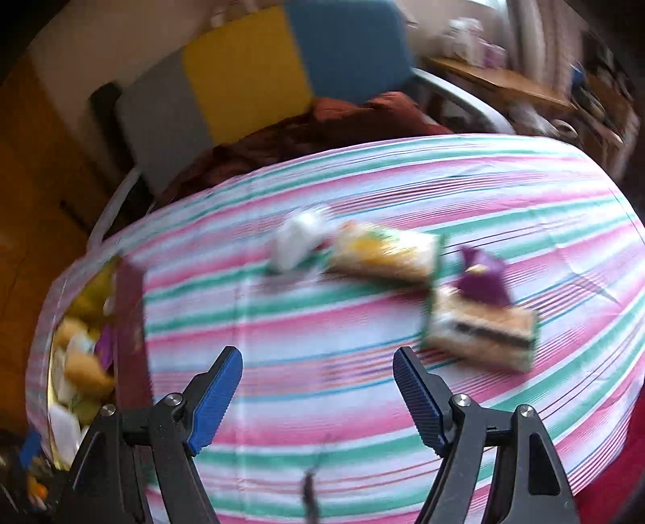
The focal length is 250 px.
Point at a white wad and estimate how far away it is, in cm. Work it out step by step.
Position in the image: (298, 238)
Endpoints: (283, 220), (313, 252)
Size in pixels = sqrt((313 - 283)**2 + (252 - 220)**2) = 44 px
Actual size ~ 4.2 cm
Distance = focal length * actual size / size in pixels = 250 * 4.2 / 44 = 23.9 cm
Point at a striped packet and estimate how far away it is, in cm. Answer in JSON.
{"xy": [480, 335], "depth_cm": 15.2}
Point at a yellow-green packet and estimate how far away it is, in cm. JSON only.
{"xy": [387, 254], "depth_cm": 20.8}
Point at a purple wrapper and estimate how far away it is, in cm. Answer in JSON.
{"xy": [482, 278], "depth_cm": 16.2}
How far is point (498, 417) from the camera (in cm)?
5.8
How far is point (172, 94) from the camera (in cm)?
57.0
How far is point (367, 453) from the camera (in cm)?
14.3
